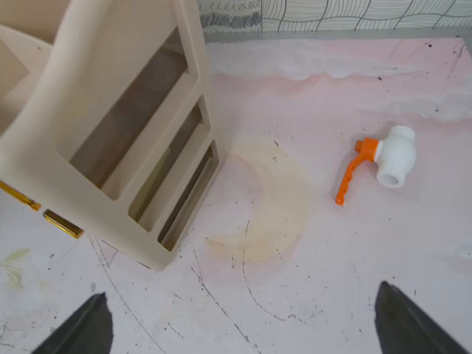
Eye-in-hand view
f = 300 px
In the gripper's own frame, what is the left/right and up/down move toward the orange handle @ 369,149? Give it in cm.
15.6 centimeters to the right / 9.2 centimeters down
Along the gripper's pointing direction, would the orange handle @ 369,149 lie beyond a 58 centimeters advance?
No
